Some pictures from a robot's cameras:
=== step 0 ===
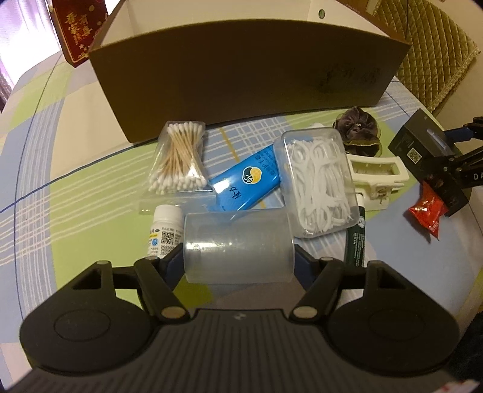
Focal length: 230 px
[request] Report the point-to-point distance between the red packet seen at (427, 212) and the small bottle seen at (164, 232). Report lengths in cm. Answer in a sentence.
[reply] Going straight from the red packet seen at (427, 212) to the small bottle seen at (164, 232) covers 25.4 cm.
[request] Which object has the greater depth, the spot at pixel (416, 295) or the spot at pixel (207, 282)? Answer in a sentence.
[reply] Between the spot at pixel (416, 295) and the spot at pixel (207, 282), the more distant from the lens is the spot at pixel (207, 282).
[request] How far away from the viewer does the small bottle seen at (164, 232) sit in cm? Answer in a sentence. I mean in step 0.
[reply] The depth at the small bottle seen at (164, 232) is 15.8 cm.
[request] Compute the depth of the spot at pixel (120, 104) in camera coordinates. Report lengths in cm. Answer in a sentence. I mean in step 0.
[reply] Along the camera's viewing axis, the spot at pixel (120, 104) is 16.7 cm out.
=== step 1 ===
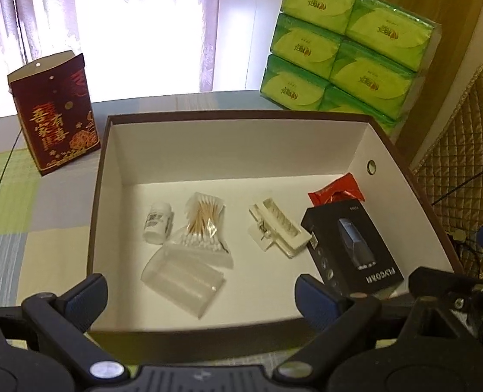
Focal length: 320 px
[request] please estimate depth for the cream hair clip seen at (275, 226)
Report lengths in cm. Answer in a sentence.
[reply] The distance from the camera to the cream hair clip seen at (275, 226) is 37.9 cm.
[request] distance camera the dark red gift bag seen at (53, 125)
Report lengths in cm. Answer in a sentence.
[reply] The z-distance from the camera to the dark red gift bag seen at (53, 125) is 36.0 cm.
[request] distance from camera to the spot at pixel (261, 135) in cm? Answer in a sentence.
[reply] The z-distance from the camera to the spot at pixel (261, 135) is 40.1 cm.
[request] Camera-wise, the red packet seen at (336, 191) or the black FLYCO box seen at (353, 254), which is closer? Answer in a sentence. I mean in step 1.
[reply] Of the red packet seen at (336, 191) and the black FLYCO box seen at (353, 254), the lower depth value goes to the black FLYCO box.
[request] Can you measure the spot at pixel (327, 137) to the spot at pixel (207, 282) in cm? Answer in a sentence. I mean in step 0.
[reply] The spot at pixel (327, 137) and the spot at pixel (207, 282) sit about 14.6 cm from each other.
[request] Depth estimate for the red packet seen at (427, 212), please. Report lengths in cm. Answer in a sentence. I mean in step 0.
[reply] The depth at the red packet seen at (427, 212) is 17.6 cm.
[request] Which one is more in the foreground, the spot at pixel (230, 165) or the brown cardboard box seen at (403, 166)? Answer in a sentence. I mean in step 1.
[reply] Of the spot at pixel (230, 165) and the brown cardboard box seen at (403, 166), the lower depth value goes to the brown cardboard box seen at (403, 166).
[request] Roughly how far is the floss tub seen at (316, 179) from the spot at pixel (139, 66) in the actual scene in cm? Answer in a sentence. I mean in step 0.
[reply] In the real scene, the floss tub seen at (316, 179) and the spot at pixel (139, 66) are separated by 16.6 cm, point to point.
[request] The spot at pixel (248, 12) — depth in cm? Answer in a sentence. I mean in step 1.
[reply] The z-distance from the camera to the spot at pixel (248, 12) is 93.9 cm.
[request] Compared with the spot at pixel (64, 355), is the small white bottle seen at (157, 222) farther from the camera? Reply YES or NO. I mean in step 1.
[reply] YES
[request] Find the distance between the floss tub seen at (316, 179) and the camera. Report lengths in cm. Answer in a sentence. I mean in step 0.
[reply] The estimated depth of the floss tub seen at (316, 179) from the camera is 16.9 cm.
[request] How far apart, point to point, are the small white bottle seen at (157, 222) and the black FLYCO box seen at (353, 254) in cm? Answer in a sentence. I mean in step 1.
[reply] The direct distance between the small white bottle seen at (157, 222) and the black FLYCO box seen at (353, 254) works out to 22.6 cm.
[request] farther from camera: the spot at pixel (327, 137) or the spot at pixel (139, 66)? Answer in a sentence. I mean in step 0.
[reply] Out of the spot at pixel (327, 137) and the spot at pixel (139, 66), the one further from the camera is the spot at pixel (327, 137).
